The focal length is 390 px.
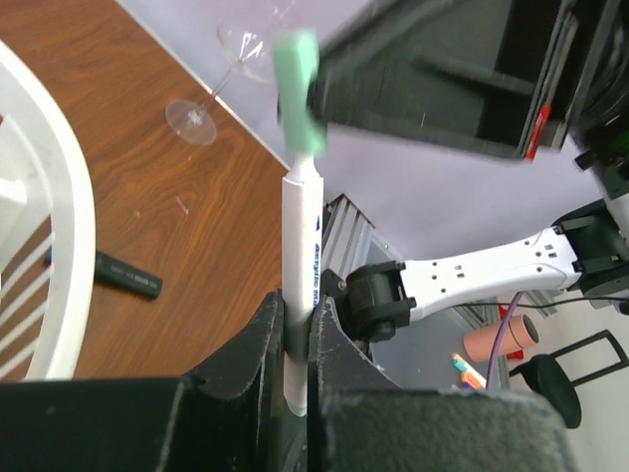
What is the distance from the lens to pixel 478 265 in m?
0.446

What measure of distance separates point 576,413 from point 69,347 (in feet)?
6.568

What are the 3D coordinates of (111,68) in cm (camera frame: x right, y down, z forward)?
(-26.8, -22.2, 51.6)

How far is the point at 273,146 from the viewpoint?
2.419ft

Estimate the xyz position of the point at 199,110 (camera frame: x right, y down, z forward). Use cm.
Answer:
(-17.5, -19.1, 59.4)

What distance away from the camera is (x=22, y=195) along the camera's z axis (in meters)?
0.265

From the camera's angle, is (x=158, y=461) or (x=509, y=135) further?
(x=509, y=135)

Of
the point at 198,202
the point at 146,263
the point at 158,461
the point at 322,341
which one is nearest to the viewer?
the point at 158,461

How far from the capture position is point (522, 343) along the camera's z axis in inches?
29.20

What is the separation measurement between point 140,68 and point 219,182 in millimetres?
198

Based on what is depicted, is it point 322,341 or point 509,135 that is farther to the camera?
point 509,135

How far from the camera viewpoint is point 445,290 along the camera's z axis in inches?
17.50

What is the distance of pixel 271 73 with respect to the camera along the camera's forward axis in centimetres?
50.5

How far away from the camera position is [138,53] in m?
0.564

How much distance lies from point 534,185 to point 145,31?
67.8cm

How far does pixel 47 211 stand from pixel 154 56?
1.395 feet

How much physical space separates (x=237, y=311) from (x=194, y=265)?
7.5 cm

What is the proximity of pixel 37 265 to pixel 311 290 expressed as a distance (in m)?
0.244

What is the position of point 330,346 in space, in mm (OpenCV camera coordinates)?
(4, 26, 93)

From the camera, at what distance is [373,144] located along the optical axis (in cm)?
68.6

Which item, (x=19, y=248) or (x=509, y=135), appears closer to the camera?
(x=509, y=135)

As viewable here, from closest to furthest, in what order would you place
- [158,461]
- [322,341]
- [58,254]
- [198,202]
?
[158,461]
[322,341]
[58,254]
[198,202]

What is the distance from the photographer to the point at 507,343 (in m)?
0.759
